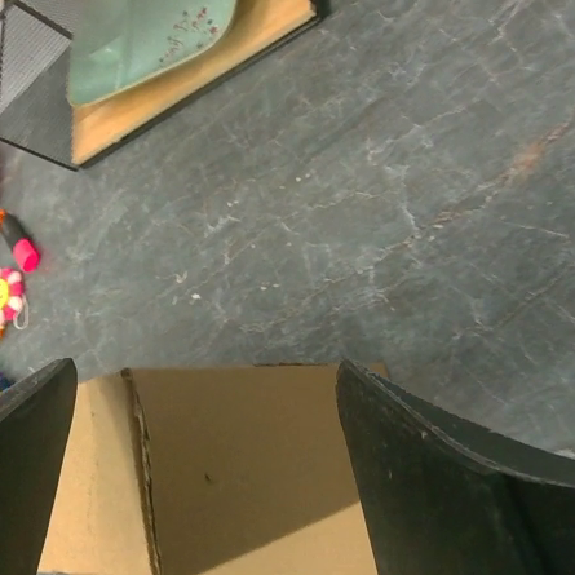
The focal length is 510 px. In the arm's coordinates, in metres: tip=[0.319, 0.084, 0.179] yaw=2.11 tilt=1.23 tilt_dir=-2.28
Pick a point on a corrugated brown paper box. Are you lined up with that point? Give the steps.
Corrugated brown paper box: pixel (207, 492)
Going straight down, the gripper lands at: (417, 394)
Gap right in the image ~ -0.007 m
Gap up in the image ~ -0.035 m
Image right, in the arm's axes = (cos(yaw), sin(yaw)) = (cos(2.11), sin(2.11)) = (-0.513, 0.858)
Image up, in the arm's axes = (-sin(yaw), cos(yaw)) = (-0.858, -0.513)
Move = gap right * image right + gap up * image up = -0.007 * (-0.513, 0.858) + (-0.035) * (-0.858, -0.513) = (0.034, 0.012) m
Goal = tip + move = (0.319, 0.084) + (0.034, 0.012) = (0.353, 0.096) m
Length of the move = sqrt(0.034**2 + 0.012**2) = 0.036 m
Lined up (within 0.02 m)? 0.036 >= 0.02, so no
